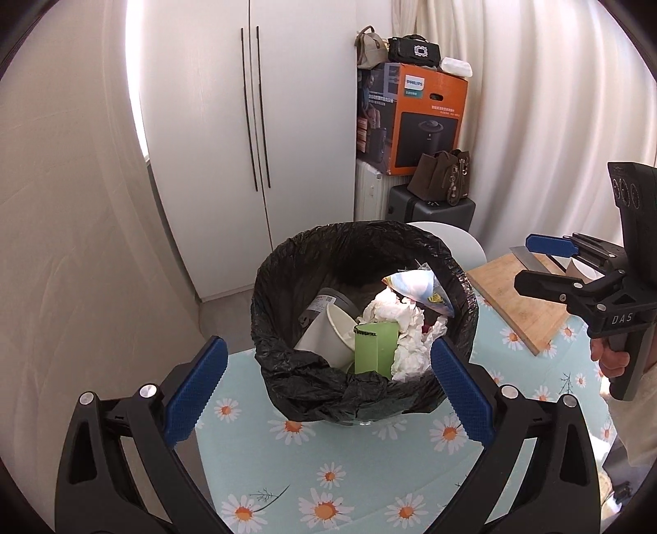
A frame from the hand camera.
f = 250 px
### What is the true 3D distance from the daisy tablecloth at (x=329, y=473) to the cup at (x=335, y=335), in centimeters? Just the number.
19.2

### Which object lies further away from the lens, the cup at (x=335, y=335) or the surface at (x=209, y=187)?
surface at (x=209, y=187)

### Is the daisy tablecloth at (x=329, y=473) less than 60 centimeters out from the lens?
Yes

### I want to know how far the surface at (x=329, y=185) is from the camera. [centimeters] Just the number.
128.4

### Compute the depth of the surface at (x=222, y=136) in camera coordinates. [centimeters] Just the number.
91.9

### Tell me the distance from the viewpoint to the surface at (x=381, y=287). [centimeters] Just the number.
40.1

